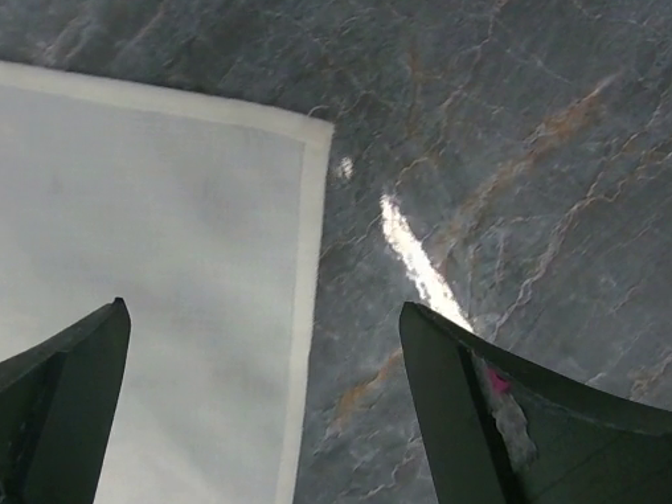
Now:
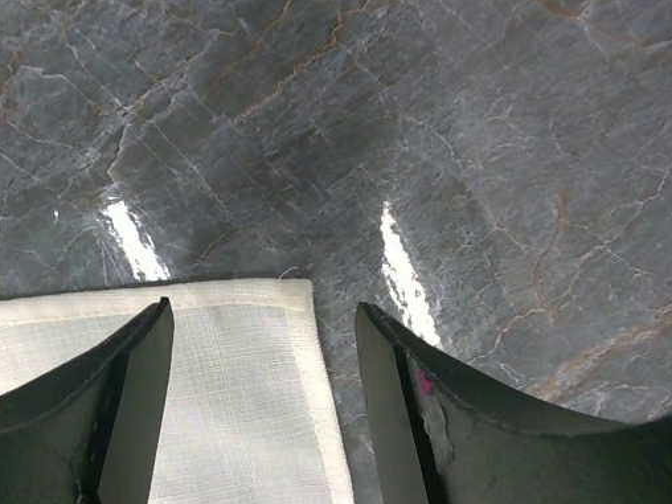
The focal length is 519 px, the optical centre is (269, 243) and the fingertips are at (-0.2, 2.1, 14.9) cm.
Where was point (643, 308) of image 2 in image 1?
[511, 142]
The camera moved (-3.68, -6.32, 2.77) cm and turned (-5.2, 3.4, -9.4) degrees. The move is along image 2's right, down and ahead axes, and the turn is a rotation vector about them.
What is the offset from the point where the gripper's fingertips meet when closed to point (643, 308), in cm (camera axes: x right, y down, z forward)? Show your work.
Same point in image 1: (511, 142)
Lens distortion: small
With the camera's turn undone = (511, 142) rotated by (5.2, -3.4, 9.4) degrees = (495, 134)
Parallax in y = 134 - 308 = -174 px
Pixels from centre = 134 - 243 = -109 px
Depth = (focal length * move down - pixels from centre * move ahead) / parallax = (519 * (-6.32) - (-109) * 2.77) / (-174) = (-3280.08 - (-301.93)) / (-174) = -2978.15 / (-174) = 17.1 cm
Right of the camera: about 12.5 cm
Down from the camera: about 2.2 cm
Offset = (right, down, depth) - fingertips = (12.5, 2.2, 17.1) - (-0.2, 2.1, 14.9) = (12.7, 0.1, 2.2) cm
Between the fingers? no
